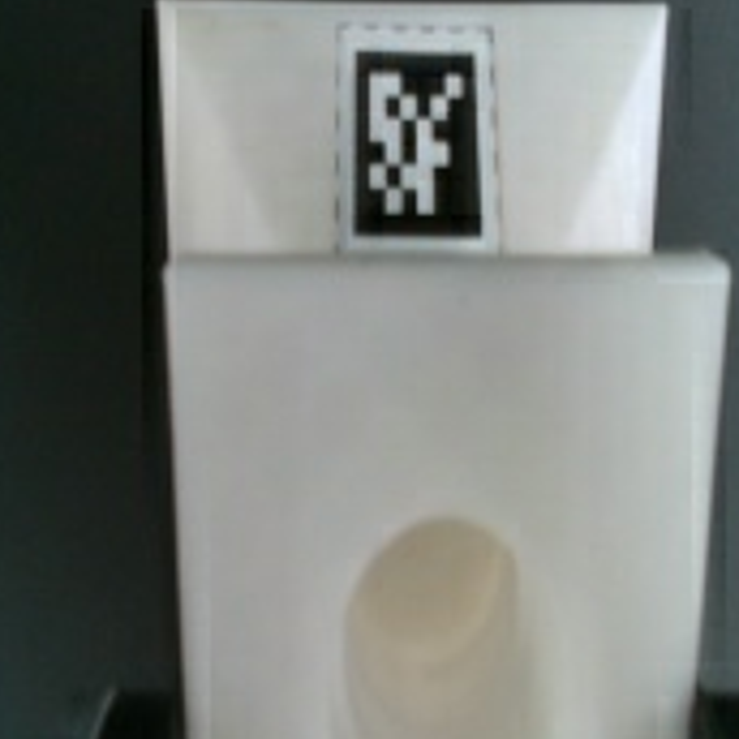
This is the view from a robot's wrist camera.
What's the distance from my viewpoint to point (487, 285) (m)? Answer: Looks like 0.064 metres.
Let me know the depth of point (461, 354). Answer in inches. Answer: Roughly 2.5 inches.
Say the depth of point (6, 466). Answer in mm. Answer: The depth is 136 millimetres.
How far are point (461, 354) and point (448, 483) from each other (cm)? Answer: My estimate is 0.7 centimetres.
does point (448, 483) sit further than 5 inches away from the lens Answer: No.
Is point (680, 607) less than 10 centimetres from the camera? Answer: Yes.
